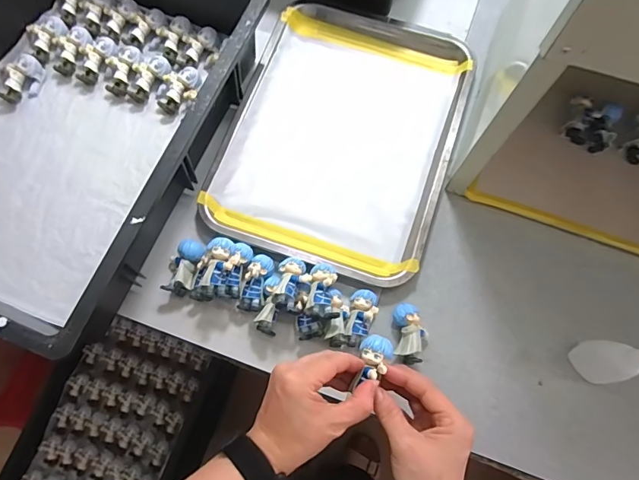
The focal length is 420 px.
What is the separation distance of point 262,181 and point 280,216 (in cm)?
5.0

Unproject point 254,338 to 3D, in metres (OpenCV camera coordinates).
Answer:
(-0.073, 0.110, 0.456)

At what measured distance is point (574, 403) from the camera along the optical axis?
0.440 m

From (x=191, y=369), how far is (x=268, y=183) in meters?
0.544

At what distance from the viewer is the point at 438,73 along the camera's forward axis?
0.578 meters

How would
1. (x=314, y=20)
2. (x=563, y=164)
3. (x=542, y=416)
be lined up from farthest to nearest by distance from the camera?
(x=314, y=20)
(x=563, y=164)
(x=542, y=416)

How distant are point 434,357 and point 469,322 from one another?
5.7 centimetres

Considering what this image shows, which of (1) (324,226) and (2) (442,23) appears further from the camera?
(2) (442,23)

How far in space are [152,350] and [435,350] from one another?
668 millimetres

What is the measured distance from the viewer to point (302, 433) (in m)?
0.307

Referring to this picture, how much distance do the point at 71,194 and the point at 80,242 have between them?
0.209ft

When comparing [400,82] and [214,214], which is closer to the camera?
[214,214]

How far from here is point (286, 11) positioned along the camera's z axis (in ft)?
1.914

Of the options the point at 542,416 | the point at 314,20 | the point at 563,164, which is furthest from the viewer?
the point at 314,20

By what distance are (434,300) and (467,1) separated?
0.428m

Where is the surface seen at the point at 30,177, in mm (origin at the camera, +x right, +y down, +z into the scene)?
(-348, -73, 501)

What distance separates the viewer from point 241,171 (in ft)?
1.708

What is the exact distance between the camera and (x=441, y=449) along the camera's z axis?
310 mm

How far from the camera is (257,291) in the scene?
1.491 feet

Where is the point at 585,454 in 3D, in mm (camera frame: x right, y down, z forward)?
(276, 224, 433)

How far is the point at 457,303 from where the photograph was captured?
1.563ft

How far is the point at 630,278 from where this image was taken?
19.52 inches

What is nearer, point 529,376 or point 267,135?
point 529,376
